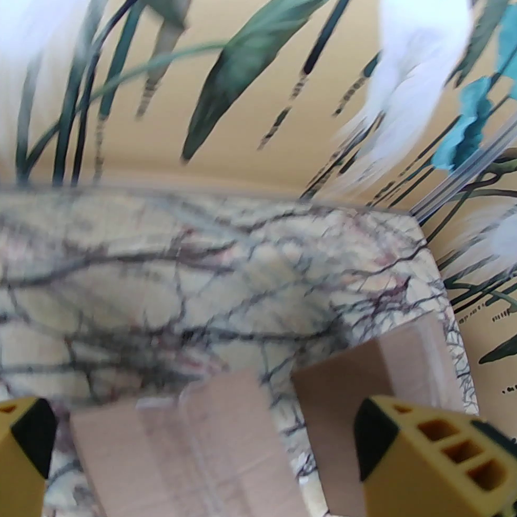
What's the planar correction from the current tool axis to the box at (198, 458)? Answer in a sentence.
Correction is 0.003 meters right and 0.116 meters down.
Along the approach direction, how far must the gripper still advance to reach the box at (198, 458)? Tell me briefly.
Around 0.047 meters to go.
